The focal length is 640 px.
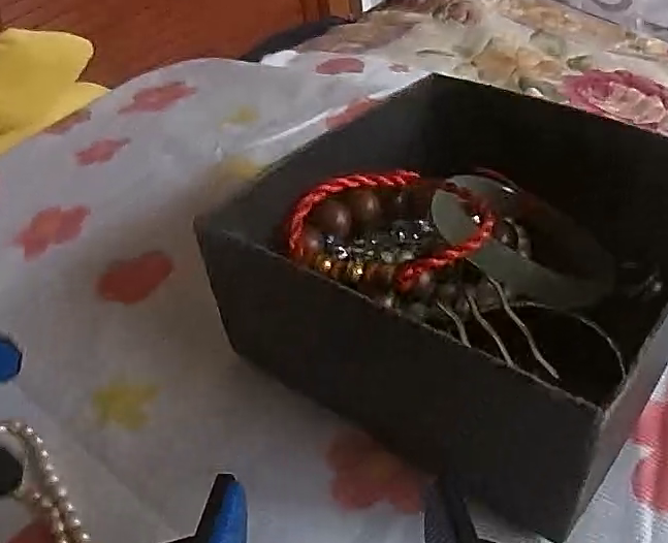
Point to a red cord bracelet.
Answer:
(390,221)

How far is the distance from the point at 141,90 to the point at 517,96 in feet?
1.012

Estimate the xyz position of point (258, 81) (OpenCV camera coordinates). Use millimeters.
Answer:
(-51, -130, 418)

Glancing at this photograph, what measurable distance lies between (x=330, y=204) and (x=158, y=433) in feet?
0.313

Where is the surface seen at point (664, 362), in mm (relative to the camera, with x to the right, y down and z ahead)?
(97, 25, 168)

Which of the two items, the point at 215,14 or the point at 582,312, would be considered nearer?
the point at 582,312

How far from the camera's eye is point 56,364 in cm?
22.6

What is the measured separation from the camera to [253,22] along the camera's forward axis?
1176mm

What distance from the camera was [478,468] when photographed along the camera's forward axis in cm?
15.0

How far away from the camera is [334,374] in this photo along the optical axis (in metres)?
0.175

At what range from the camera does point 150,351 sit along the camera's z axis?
8.89 inches

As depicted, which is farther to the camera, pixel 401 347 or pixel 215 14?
pixel 215 14

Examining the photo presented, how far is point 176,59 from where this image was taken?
1.057m

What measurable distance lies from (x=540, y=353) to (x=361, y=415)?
6.2 centimetres

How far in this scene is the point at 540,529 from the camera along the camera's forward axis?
147 millimetres

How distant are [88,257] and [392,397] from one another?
7.08 inches

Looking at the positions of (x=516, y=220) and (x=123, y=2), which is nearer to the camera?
(x=516, y=220)

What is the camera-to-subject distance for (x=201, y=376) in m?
0.212
